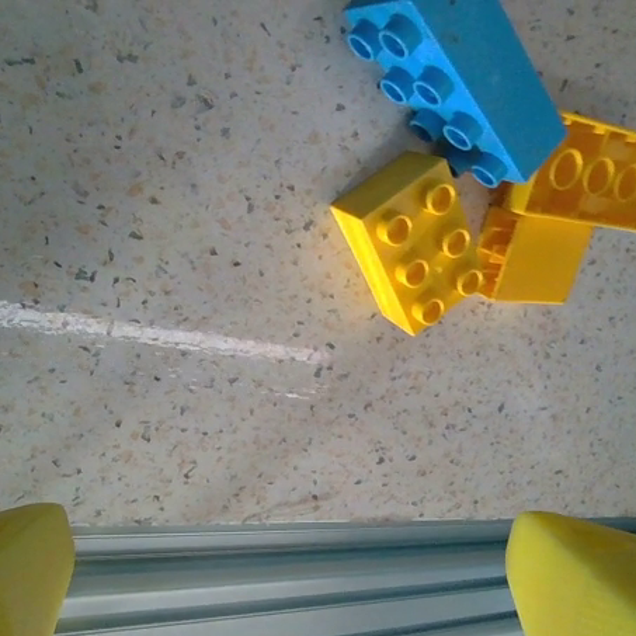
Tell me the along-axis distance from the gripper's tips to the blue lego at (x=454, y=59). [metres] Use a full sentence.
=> The forward offset of the blue lego at (x=454, y=59) from the gripper's fingertips along the gripper's axis is 0.081 m.
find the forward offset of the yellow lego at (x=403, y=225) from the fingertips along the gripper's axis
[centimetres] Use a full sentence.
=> The forward offset of the yellow lego at (x=403, y=225) from the gripper's fingertips along the gripper's axis is 8.9 cm.
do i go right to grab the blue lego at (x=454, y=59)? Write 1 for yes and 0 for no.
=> 1
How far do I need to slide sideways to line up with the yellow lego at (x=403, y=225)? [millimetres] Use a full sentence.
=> To line the gripper up with the yellow lego at (x=403, y=225), it needs to move 33 mm right.
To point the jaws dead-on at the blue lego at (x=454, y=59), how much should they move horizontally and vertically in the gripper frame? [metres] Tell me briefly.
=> Shift 0.039 m right and 0.073 m up.
